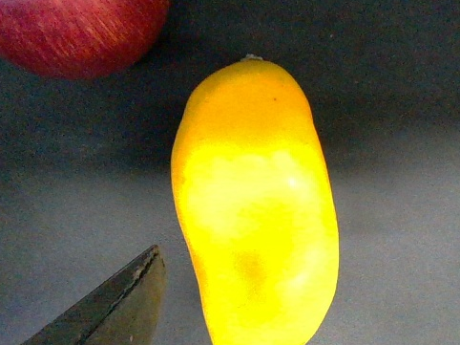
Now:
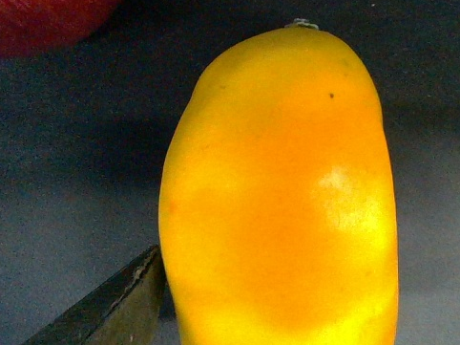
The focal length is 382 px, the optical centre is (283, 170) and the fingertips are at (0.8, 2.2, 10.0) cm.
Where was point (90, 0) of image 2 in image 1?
[141, 40]
